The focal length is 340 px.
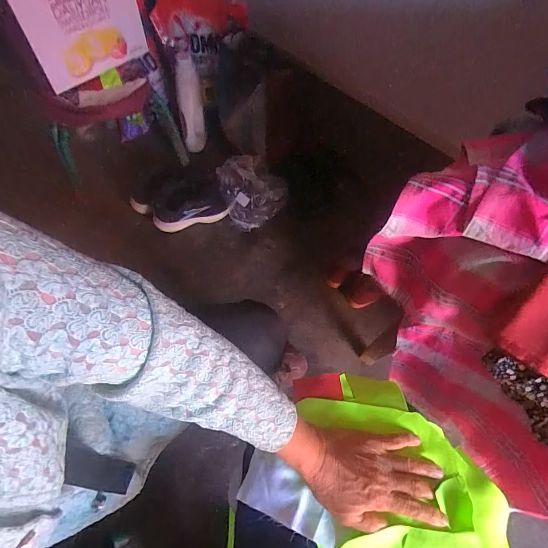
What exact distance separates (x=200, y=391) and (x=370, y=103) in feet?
2.916

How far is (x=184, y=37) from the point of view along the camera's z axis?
96.6 cm

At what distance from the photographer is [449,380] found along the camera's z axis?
660mm

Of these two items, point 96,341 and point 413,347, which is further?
point 413,347

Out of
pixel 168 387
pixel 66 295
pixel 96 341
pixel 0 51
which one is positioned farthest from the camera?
pixel 0 51

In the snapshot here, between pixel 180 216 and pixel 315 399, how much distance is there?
2.305 feet

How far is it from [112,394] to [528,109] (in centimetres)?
65.9

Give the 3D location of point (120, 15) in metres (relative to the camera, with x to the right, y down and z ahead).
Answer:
(-0.432, -0.727, 0.959)

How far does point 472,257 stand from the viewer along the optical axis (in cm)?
45.6

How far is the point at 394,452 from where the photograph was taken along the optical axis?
406 mm

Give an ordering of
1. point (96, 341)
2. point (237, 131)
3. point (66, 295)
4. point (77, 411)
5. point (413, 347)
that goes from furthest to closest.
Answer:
point (237, 131) > point (413, 347) > point (77, 411) > point (96, 341) > point (66, 295)

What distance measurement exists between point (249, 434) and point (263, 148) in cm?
98.2

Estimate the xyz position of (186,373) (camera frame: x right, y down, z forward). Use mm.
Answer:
(-78, 89, 305)

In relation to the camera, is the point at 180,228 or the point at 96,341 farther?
the point at 180,228

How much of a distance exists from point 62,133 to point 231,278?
58.8 cm

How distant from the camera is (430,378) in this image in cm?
69.7

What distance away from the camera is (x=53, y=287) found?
0.699ft

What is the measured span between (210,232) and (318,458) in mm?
754

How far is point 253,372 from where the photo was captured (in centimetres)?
35.7

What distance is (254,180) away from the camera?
0.956m

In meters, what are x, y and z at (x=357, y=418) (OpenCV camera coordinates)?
(0.104, 0.181, 0.428)

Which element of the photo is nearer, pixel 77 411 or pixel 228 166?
pixel 77 411

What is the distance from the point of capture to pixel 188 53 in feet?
3.226
